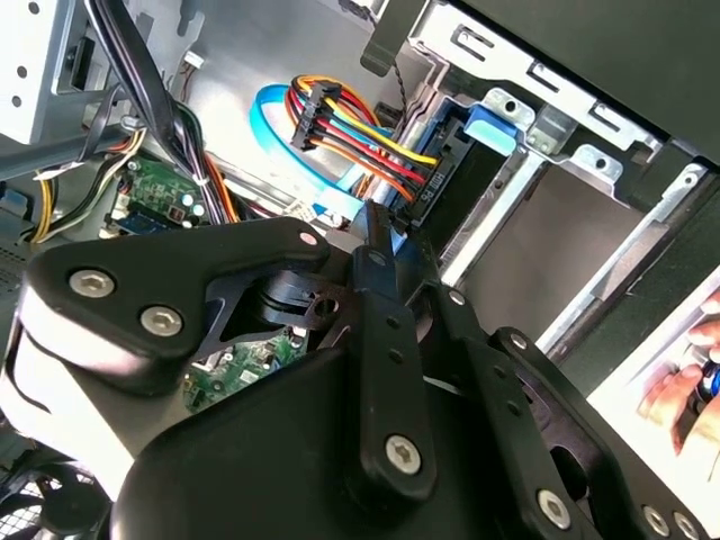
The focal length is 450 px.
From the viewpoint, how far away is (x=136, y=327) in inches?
2.63

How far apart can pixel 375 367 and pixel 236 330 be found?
4.4cm

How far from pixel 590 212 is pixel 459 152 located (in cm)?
9.1

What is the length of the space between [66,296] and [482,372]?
75mm

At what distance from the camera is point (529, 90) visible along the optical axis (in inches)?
5.51

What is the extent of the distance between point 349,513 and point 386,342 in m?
0.033

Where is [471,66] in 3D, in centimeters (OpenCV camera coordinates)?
(3.2, -5.7, 12.7)

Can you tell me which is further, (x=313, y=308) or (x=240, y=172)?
(x=240, y=172)

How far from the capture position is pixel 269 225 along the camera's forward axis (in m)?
0.109

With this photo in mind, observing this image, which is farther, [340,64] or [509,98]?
[340,64]

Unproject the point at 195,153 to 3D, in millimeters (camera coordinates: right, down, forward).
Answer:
(-87, -61, 236)

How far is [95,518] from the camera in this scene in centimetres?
30.6

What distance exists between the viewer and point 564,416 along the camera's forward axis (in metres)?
0.099

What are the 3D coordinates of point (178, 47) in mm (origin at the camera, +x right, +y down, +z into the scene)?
(-94, -114, 229)

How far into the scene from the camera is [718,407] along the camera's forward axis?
1.053ft

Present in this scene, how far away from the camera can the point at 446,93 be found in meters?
0.155

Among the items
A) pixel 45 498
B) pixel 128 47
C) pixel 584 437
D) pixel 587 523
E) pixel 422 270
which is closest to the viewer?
pixel 587 523

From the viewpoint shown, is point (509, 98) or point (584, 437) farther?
point (509, 98)

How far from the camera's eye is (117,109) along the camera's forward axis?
26.0 centimetres

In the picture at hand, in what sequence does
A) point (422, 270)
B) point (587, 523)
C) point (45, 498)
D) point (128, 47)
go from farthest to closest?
point (45, 498) → point (128, 47) → point (422, 270) → point (587, 523)

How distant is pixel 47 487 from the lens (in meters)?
0.319
